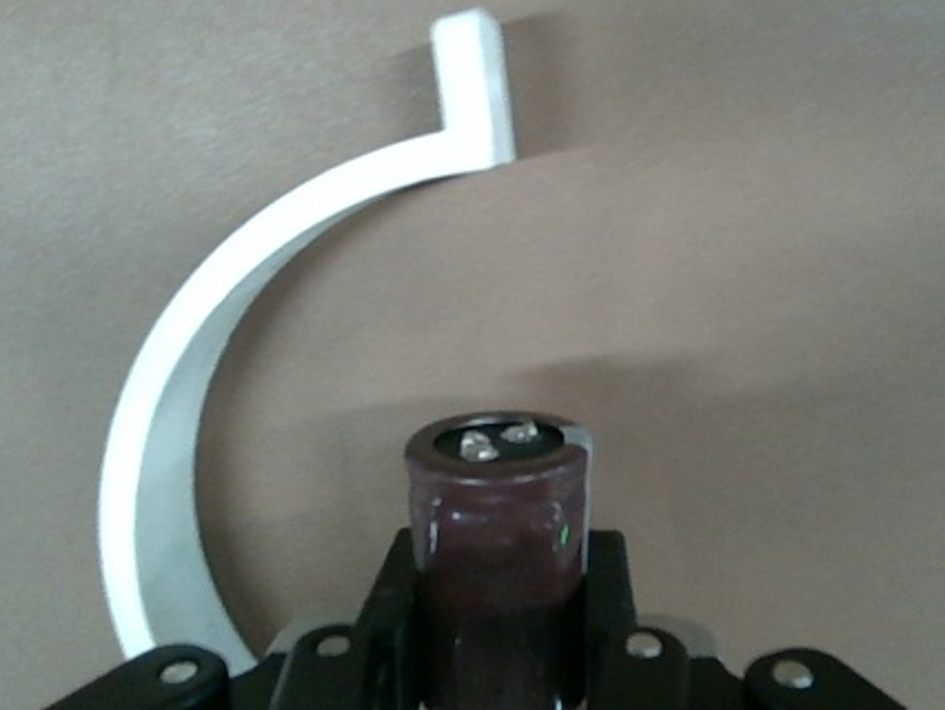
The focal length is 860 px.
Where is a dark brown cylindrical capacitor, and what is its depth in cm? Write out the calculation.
Position in the image: (495, 609)
Edge pixels: (422, 610), (582, 610)
Size in the image = 582 - 422 = 160 px
Physical size ≈ 2.5 cm
Distance from the camera = focal length · physical size / size in the image = 860 · 2.5 / 160 = 13.4 cm
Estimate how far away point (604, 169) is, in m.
0.164
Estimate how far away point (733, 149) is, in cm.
16.2
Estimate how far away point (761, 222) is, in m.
0.165
